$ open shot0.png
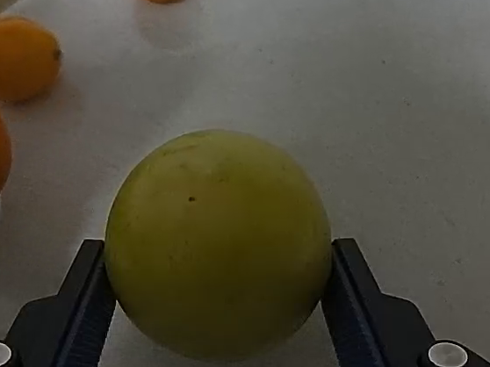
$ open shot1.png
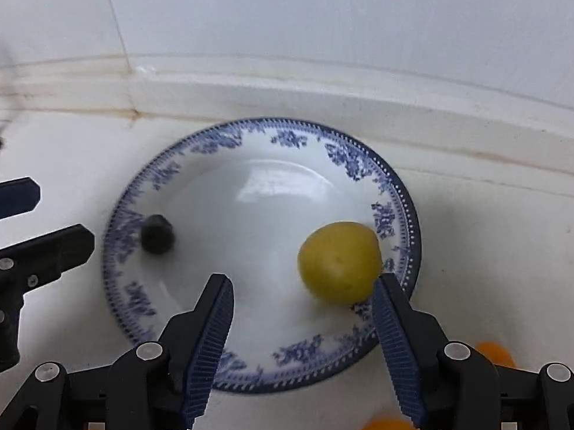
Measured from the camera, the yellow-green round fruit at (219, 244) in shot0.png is 0.09 m away.
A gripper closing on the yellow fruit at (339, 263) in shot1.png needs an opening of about 0.05 m.
